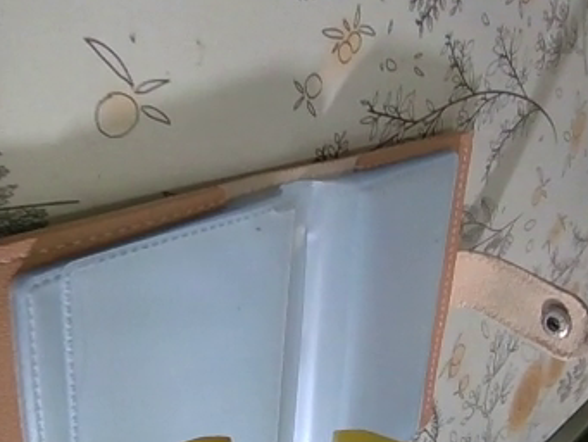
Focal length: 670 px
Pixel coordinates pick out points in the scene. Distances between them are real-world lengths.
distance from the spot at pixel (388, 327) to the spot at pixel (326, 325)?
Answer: 2.9 centimetres
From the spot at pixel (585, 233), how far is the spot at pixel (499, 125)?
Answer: 14.3 centimetres
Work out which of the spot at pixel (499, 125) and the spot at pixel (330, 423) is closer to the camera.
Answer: the spot at pixel (330, 423)
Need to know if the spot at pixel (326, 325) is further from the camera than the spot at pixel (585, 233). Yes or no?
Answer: no
